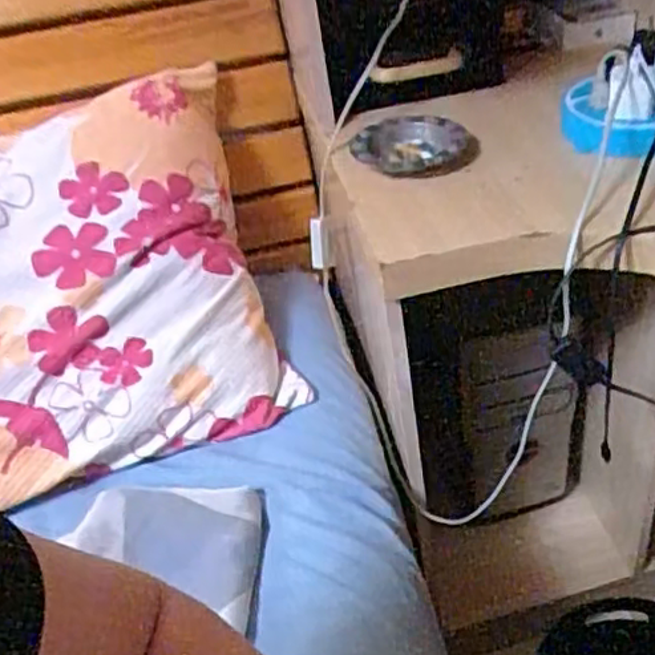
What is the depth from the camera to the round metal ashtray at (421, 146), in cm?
81.3
